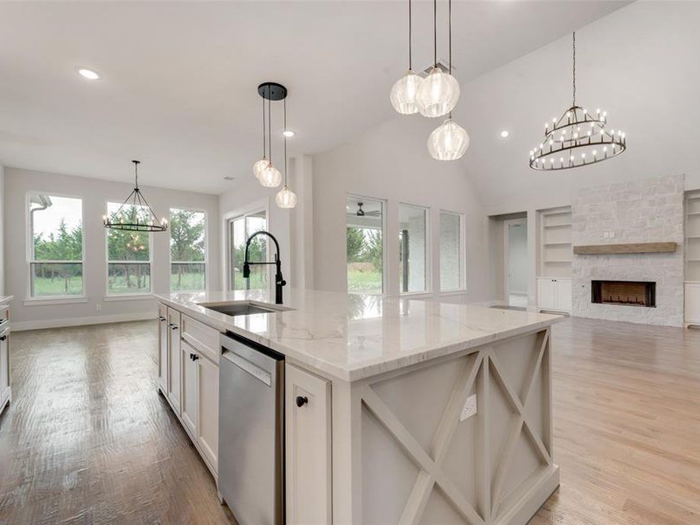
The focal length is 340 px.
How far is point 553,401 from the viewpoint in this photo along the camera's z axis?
9.31ft

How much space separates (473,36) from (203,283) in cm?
704

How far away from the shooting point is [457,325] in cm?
143

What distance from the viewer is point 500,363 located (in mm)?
1439

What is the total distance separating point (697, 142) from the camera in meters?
5.45

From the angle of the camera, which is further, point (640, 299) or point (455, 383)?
point (640, 299)

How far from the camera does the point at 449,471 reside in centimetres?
124

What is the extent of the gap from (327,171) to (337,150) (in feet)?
1.39

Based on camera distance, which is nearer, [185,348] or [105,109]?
[185,348]

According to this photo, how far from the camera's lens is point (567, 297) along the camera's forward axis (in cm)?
749

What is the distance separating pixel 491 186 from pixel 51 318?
9427 millimetres

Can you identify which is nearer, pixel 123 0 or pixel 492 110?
pixel 123 0

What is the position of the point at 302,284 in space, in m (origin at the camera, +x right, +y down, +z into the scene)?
(-0.70, 0.32, 4.89)

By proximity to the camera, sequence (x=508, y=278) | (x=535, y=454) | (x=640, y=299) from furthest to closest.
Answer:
(x=508, y=278) → (x=640, y=299) → (x=535, y=454)

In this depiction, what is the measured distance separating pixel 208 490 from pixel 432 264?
6081 millimetres

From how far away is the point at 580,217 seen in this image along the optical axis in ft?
22.9

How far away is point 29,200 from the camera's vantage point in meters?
5.73

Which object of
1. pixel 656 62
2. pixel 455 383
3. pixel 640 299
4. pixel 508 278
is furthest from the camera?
pixel 508 278

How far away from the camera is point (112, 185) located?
6.49m

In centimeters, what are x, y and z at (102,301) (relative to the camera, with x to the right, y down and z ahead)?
(-477, 75, 638)

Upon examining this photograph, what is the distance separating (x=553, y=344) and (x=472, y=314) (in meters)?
3.82

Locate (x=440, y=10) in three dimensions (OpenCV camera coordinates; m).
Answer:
(0.56, -1.55, 2.10)

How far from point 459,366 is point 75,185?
7.55 m
